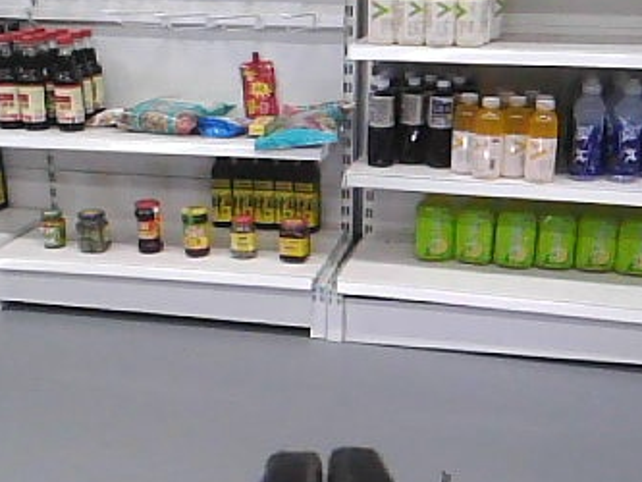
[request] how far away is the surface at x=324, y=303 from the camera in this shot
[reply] 230.8 centimetres
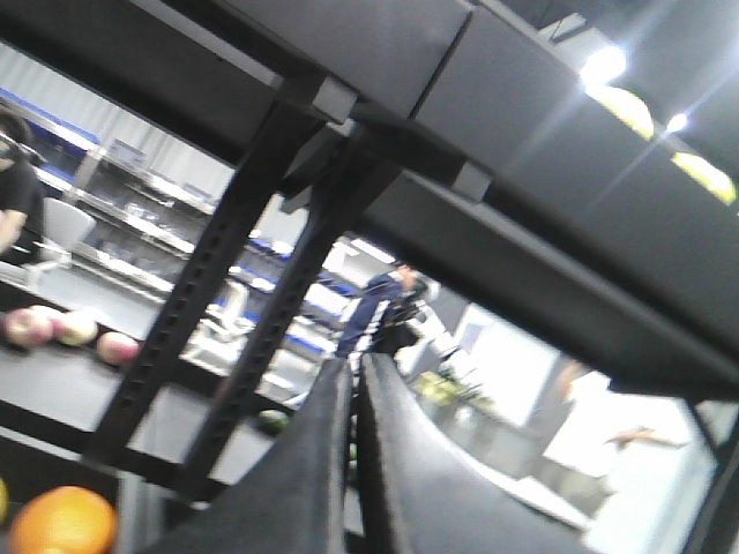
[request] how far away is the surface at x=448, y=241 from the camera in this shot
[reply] 87.1 centimetres
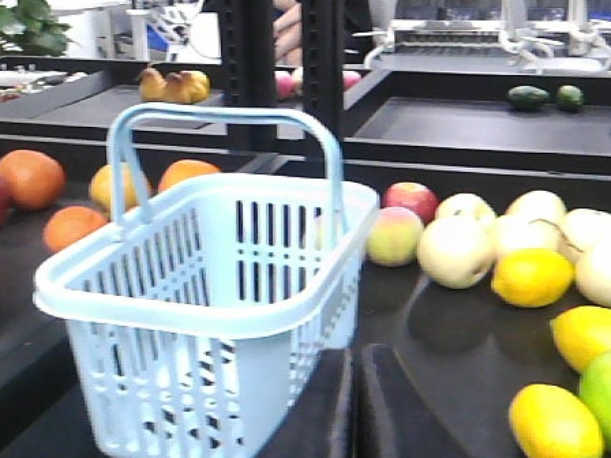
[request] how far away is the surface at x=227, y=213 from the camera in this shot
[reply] 68.5 centimetres
